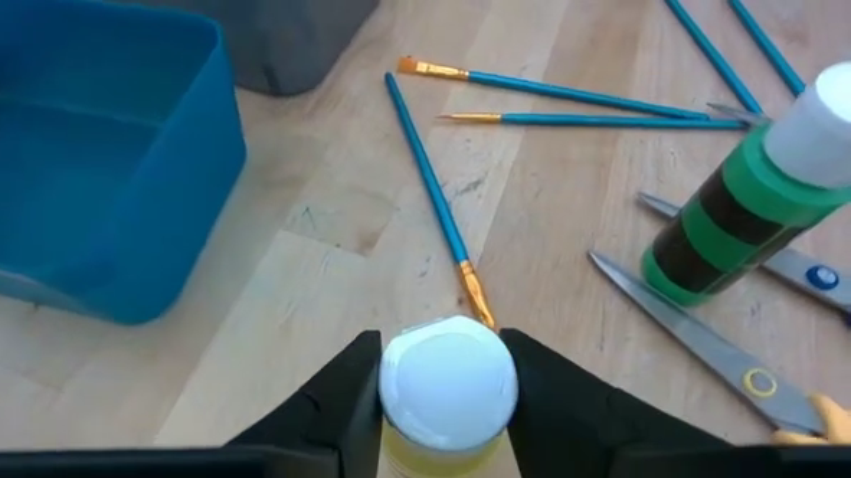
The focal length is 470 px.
[request] Could you tell me how far to the left or right the white cap at column 814, row 131 is from the fingers?
[reply] 104 millimeters right
[request] Follow the gripper's pointing line: does it get within 30 millimeters of the thin blue brush at column 437, row 203?
[reply] yep
[request] find the forward offset of the white cap at column 814, row 131 from the fingertips along the gripper's axis
[reply] 34 millimeters
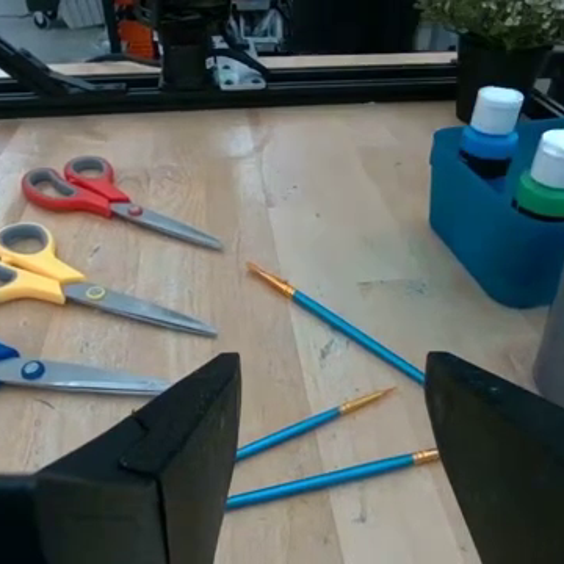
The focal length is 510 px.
[request] Could you tell me how far to the left or right the brushes at column 342, row 325 is from the fingers?
[reply] 23 millimeters right
[request] find the forward offset of the brushes at column 342, row 325 from the fingertips along the gripper's axis
[reply] 169 millimeters
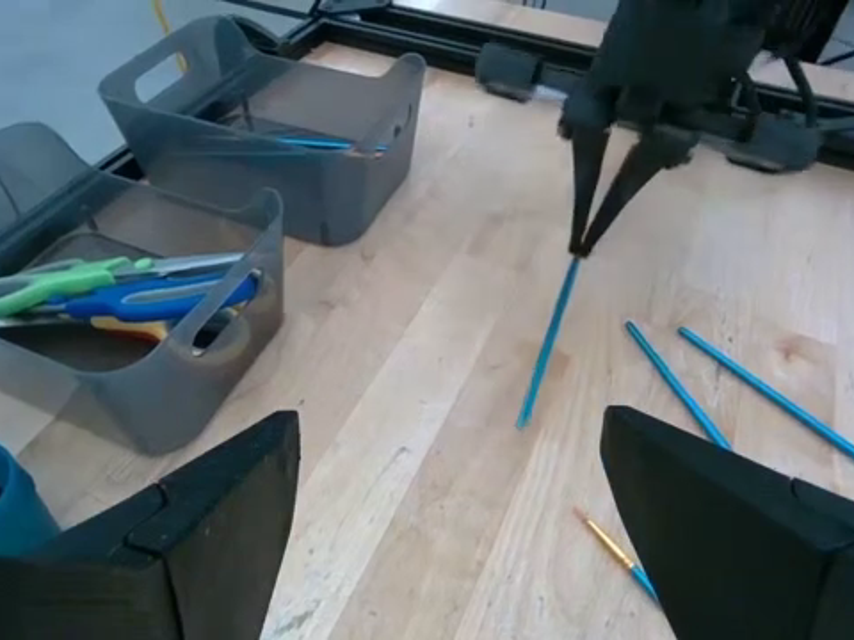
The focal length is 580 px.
[request] Could you tell me how far to the left or right the blue shaft at column 543, row 356 is from the fingers?
[reply] 75 millimeters right
[request] find the forward offset of the blue shaft at column 543, row 356 from the fingertips along the gripper's axis
[reply] 211 millimeters
